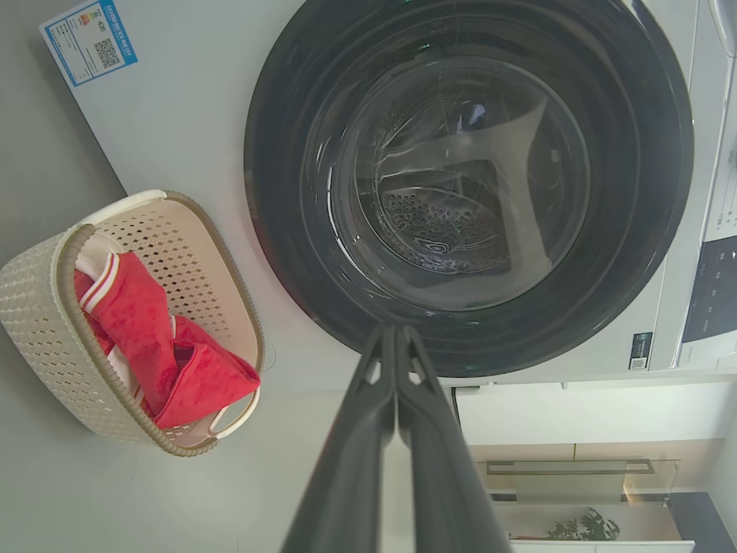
larger camera distance the spot at pixel x=295, y=109 or the spot at pixel x=358, y=162: The spot at pixel x=358, y=162
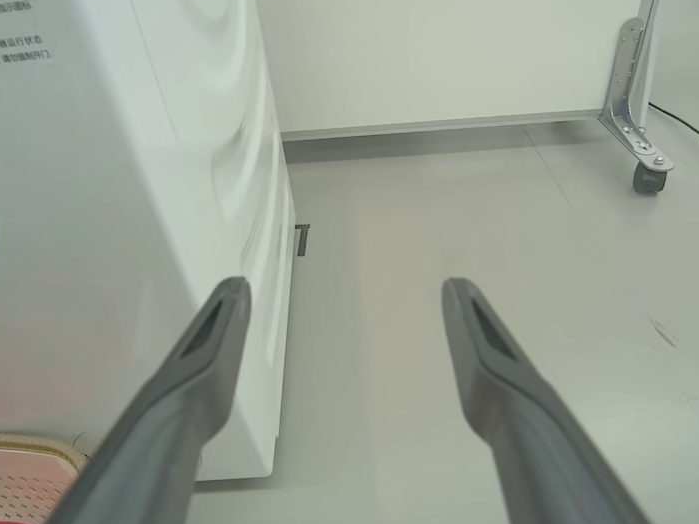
larger camera distance the spot at pixel x=263, y=414 or the spot at pixel x=150, y=476: The spot at pixel x=263, y=414
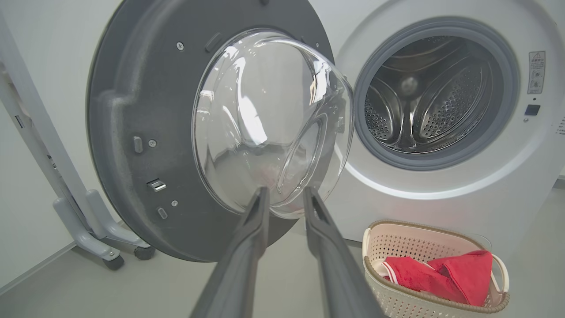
larger camera distance the spot at pixel x=521, y=148 or the spot at pixel x=170, y=202: The spot at pixel x=521, y=148
